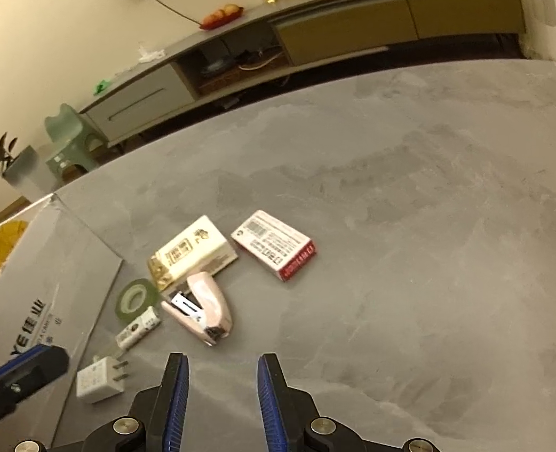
**Quick one: depth of the point at (311, 242) in m? Round it. Answer in JSON.**
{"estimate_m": 0.26}

**What's the length of the vector from the point at (311, 242) to the point at (436, 436) in m? Round it. Answer in JSON.**
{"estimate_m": 0.17}

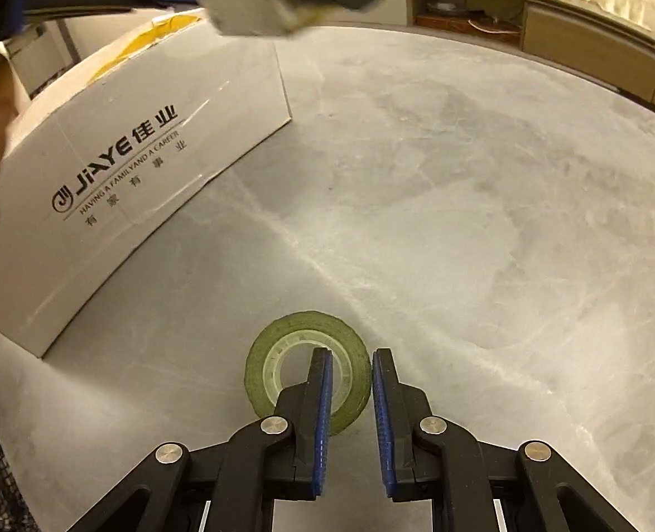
**Quick one: depth of the point at (412, 485) in m? Round it. Answer in JSON.**
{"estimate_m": 0.06}

**What's the length of the vector from the point at (431, 299) to the point at (412, 485) in m? Round it. Answer in JSON.**
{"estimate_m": 0.13}

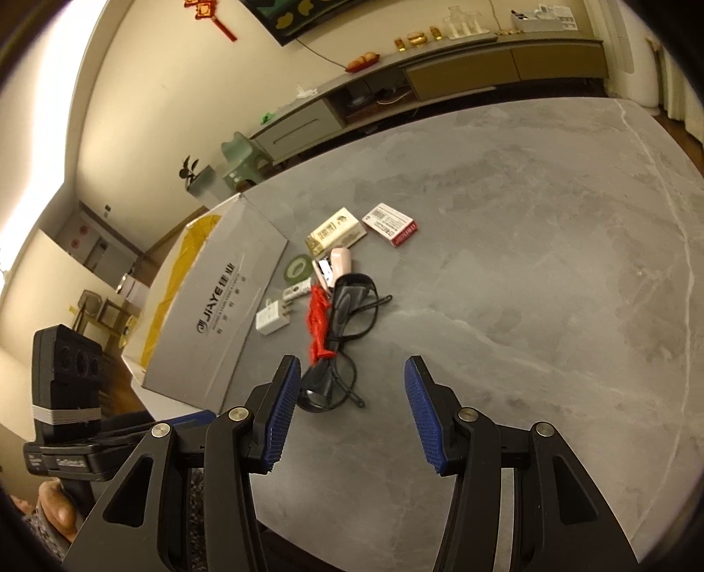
**Quick one: depth of the point at (251, 420) in m? Round it. Answer in JSON.**
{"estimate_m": 0.07}

**What's the length of the vector from the point at (251, 420) to the point at (538, 146) in m? Round it. Answer in JSON.**
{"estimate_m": 0.43}

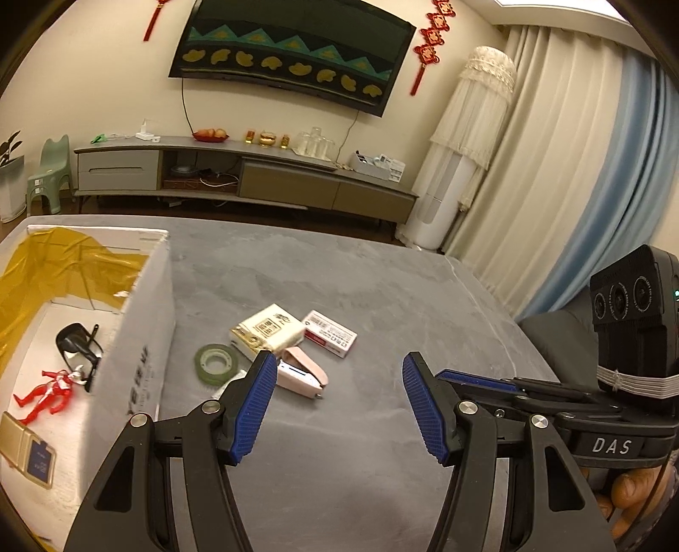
**Quick one: depth of the point at (207, 379) in m? Round it. Answer in JSON.**
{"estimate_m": 0.23}

**What's the length of the vector from the point at (519, 364) to the point at (207, 379) in m? Round it. Answer in JSON.**
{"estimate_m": 0.54}

